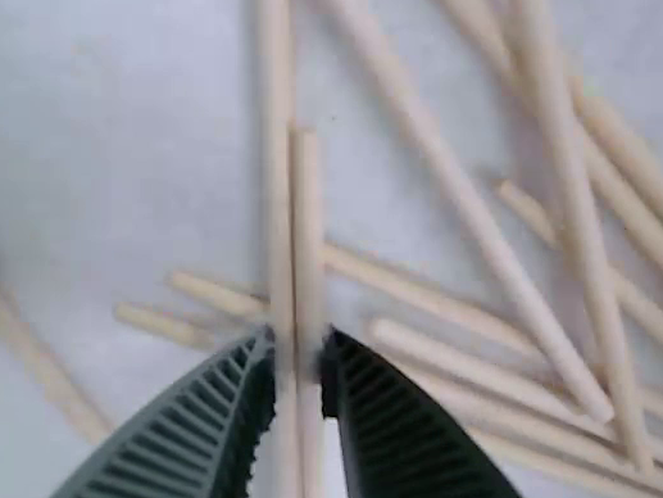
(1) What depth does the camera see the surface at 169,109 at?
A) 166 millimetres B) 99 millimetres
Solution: B
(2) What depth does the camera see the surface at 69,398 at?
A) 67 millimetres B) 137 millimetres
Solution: B
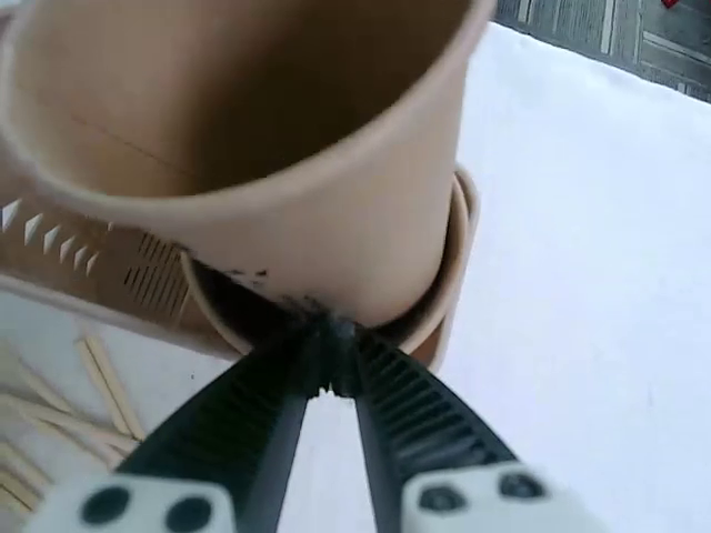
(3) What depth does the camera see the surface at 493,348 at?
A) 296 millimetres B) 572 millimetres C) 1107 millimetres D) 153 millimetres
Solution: A
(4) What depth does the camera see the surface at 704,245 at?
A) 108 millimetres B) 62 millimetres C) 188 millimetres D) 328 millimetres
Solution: D
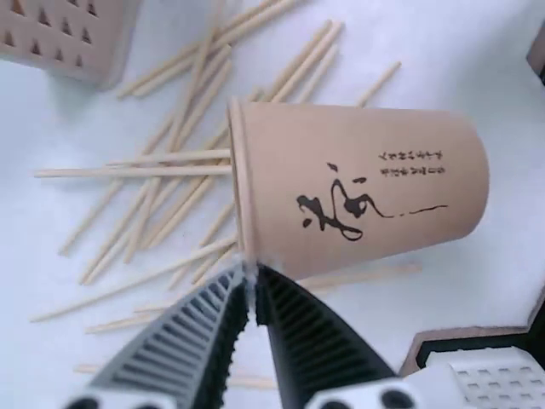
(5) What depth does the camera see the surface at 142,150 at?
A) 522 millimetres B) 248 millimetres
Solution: B
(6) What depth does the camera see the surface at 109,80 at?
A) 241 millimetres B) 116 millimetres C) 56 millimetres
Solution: A
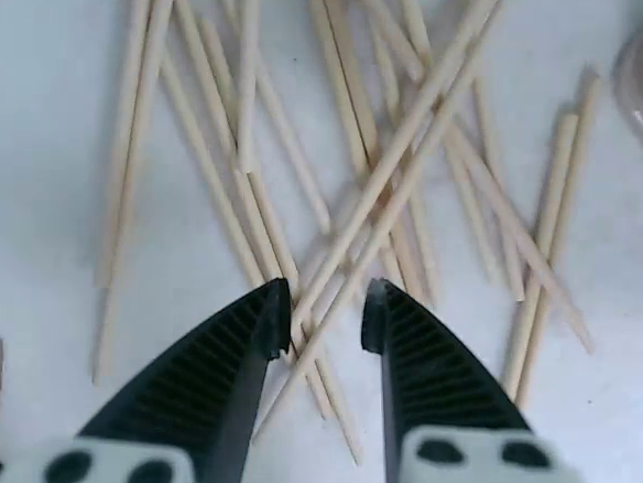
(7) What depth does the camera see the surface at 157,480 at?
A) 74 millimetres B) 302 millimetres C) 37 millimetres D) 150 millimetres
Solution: A
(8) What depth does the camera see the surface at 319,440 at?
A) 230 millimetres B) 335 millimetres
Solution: A
